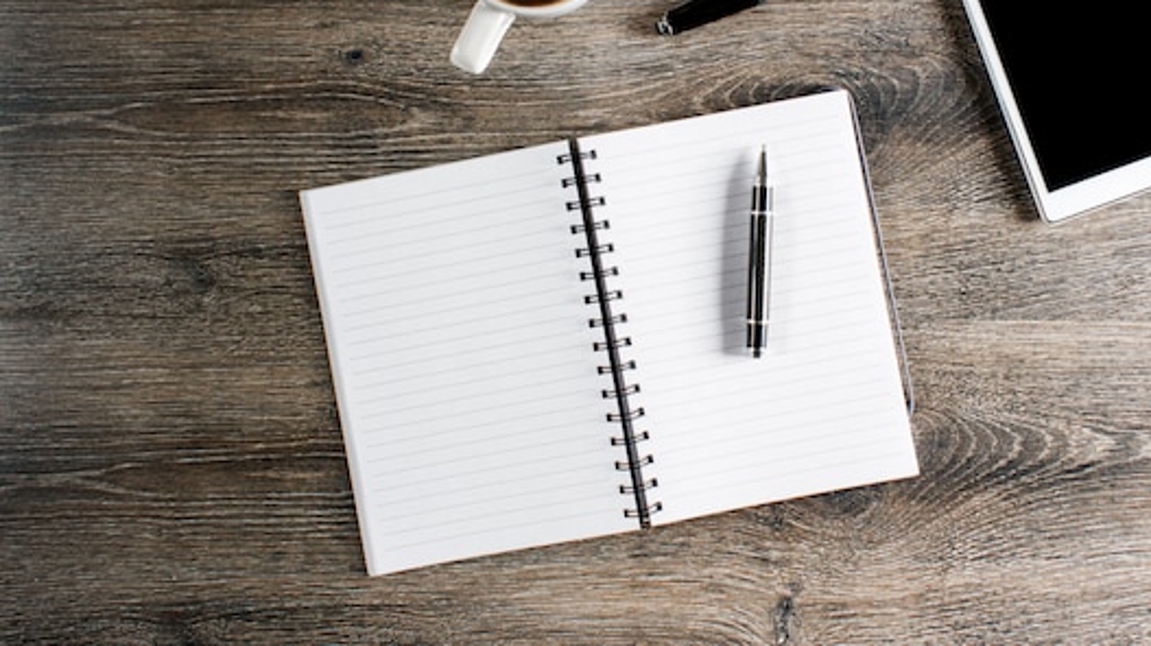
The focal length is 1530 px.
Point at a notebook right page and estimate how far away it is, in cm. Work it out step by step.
Pixel: (704, 306)
Opposite edges: (721, 114), (787, 498)
Apparent size = sqrt((787 - 721)**2 + (498 - 114)**2) = 390 px
Physical size ~ 21.3 cm
Distance = focal length * physical size / apparent size = 1530 * 21.3 / 390 = 83.6 cm
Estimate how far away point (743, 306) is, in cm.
83.8
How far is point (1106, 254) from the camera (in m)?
0.866
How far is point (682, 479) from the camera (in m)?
0.832
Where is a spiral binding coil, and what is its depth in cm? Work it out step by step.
Pixel: (610, 337)
Opposite edges: (571, 140), (645, 524)
Apparent size = sqrt((645 - 571)**2 + (524 - 140)**2) = 391 px
Physical size ~ 21.2 cm
Distance = focal length * physical size / apparent size = 1530 * 21.2 / 391 = 83.0 cm
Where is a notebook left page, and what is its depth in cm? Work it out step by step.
Pixel: (466, 359)
Opposite edges: (431, 171), (496, 551)
Apparent size = sqrt((496 - 431)**2 + (551 - 171)**2) = 386 px
Physical size ~ 20.9 cm
Distance = focal length * physical size / apparent size = 1530 * 20.9 / 386 = 82.8 cm
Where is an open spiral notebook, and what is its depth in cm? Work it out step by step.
Pixel: (608, 332)
Opposite edges: (337, 380), (887, 289)
Apparent size = sqrt((887 - 337)**2 + (380 - 289)**2) = 557 px
Physical size ~ 30.3 cm
Distance = focal length * physical size / apparent size = 1530 * 30.3 / 557 = 83.2 cm
